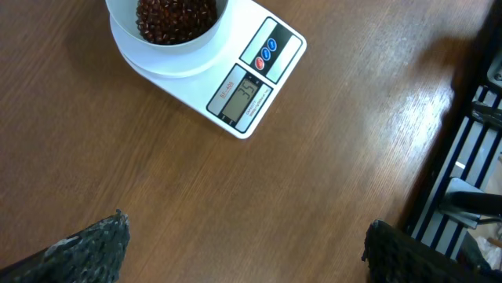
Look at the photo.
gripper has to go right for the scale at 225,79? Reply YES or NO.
NO
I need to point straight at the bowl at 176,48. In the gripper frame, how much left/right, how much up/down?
The gripper should go 7.2 centimeters to the left and 4.5 centimeters up.
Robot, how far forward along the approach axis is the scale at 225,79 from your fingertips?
Approx. 23.6 centimeters.
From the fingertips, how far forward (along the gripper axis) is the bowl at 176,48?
Looks like 19.0 centimeters.
